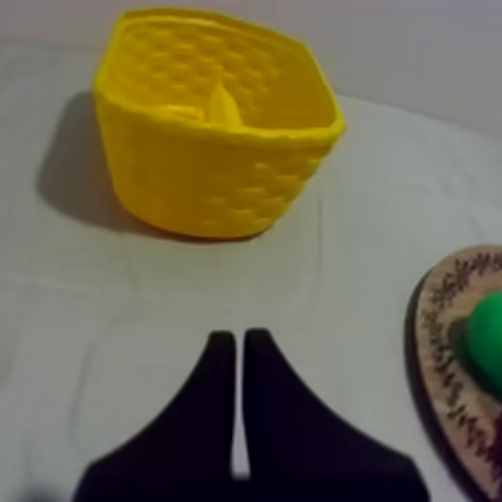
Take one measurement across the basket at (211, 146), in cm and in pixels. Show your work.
Real size ≈ 18.0 cm
Edge pixels: (92, 92), (321, 161)
Apparent size = √((321 - 92)² + (161 - 92)²) = 239 px
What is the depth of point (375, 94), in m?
0.71
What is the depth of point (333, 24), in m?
0.64
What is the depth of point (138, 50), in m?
0.49
